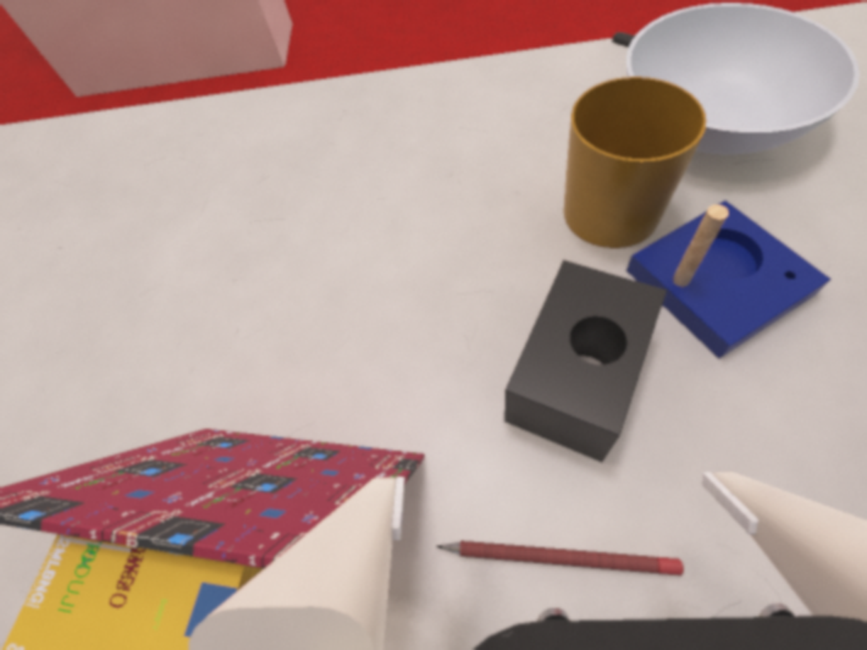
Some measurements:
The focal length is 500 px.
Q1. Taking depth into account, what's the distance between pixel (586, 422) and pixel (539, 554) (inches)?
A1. 2.8

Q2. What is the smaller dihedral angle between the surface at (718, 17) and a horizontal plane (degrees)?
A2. 73

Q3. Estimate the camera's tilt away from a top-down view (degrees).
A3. 31

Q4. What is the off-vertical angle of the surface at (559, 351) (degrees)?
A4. 90

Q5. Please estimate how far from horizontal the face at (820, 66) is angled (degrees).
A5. 64

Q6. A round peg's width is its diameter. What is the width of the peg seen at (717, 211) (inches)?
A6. 0.4

